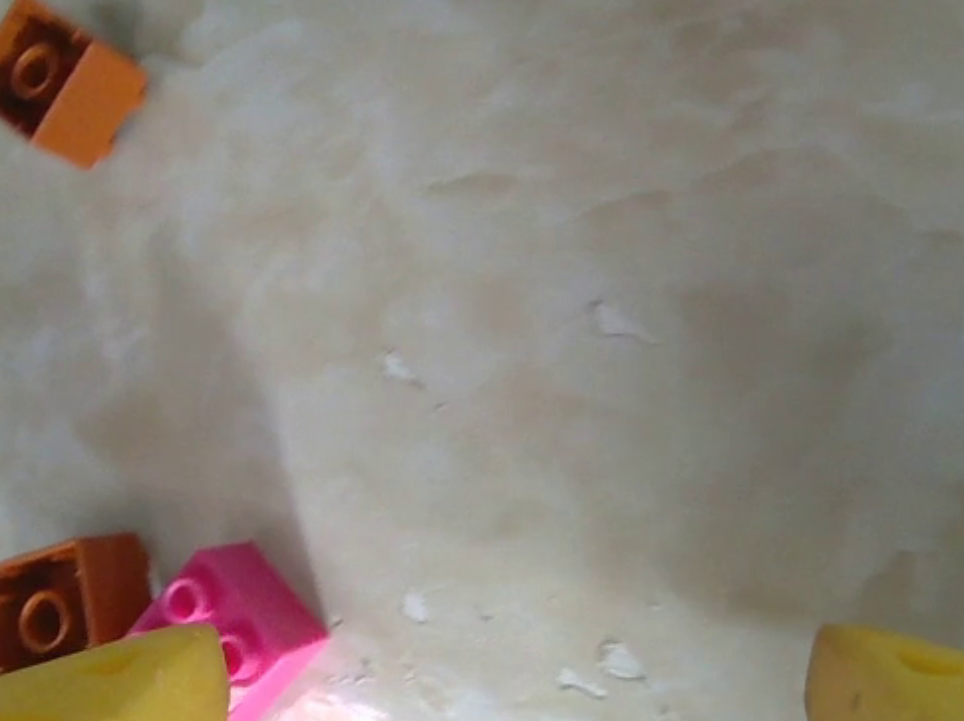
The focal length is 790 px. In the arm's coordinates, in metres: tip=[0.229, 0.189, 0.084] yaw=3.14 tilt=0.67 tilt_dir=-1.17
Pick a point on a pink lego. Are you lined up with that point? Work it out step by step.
Pink lego: pixel (227, 588)
Where the gripper would land if lowered straight down: (622, 589)
Error right in the picture: about -0.083 m
Error up in the picture: about 0.000 m
Picture right, in the arm's axes = (cos(yaw), sin(yaw)) = (cos(3.14), sin(3.14)) = (-1.000, 0.002)
Picture up, in the arm's axes = (-sin(yaw), cos(yaw)) = (-0.002, -1.000)
Move = error right * picture right + error up * picture up = -0.083 * (-1.000, 0.002) + 0.000 * (-0.002, -1.000) = (0.083, 0.000) m
Goal = tip + move = (0.229, 0.189) + (0.083, 0.000) = (0.312, 0.189) m
Distance to move = sqrt(0.083^2 + 0.000^2) = 0.083 m
Lined up (within 0.02 m)? 0.083 >= 0.02, so no
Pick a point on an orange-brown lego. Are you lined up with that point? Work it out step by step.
Orange-brown lego: pixel (46, 78)
Where the gripper would land if lowered straight down: (622, 589)
Error right in the picture: about -0.143 m
Error up in the picture: about 0.128 m
Picture right, in the arm's axes = (cos(yaw), sin(yaw)) = (cos(3.14), sin(3.14)) = (-1.000, 0.002)
Picture up, in the arm's axes = (-sin(yaw), cos(yaw)) = (-0.002, -1.000)
Move = error right * picture right + error up * picture up = -0.143 * (-1.000, 0.002) + 0.128 * (-0.002, -1.000) = (0.143, -0.128) m
Goal = tip + move = (0.229, 0.189) + (0.143, -0.128) = (0.372, 0.061) m
Distance to move = sqrt(0.143^2 + (-0.128)^2) = 0.192 m
Lined up (within 0.02 m)? 0.192 >= 0.02, so no
